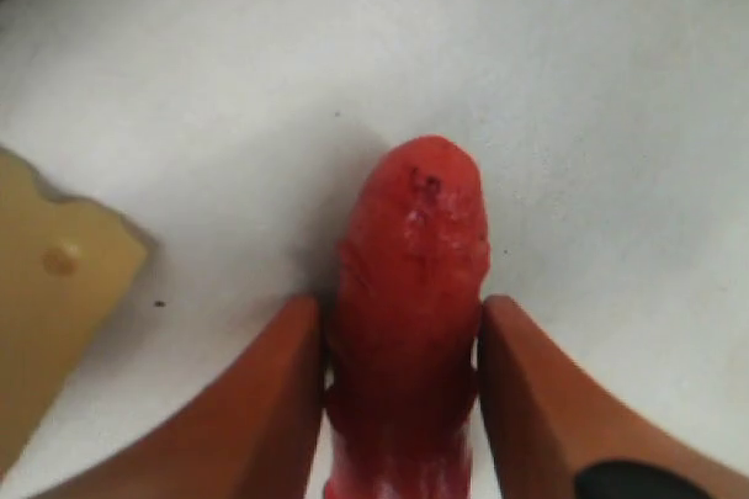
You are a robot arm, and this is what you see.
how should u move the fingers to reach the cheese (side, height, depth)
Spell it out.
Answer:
Two inches left, one inch up, one inch back.
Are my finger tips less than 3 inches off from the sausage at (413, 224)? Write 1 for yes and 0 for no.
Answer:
1
